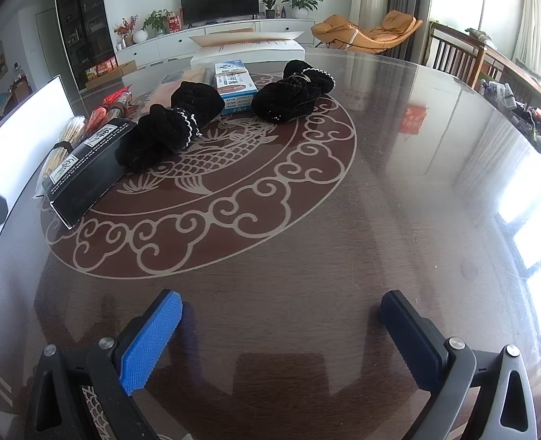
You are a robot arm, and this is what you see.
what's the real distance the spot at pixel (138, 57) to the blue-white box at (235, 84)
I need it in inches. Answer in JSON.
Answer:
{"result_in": 123.2}
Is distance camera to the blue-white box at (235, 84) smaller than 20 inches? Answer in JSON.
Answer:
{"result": true}
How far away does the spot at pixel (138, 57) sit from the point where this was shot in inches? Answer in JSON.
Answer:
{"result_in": 83.3}
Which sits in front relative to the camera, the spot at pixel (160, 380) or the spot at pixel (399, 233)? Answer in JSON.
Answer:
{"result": "spot at pixel (160, 380)"}
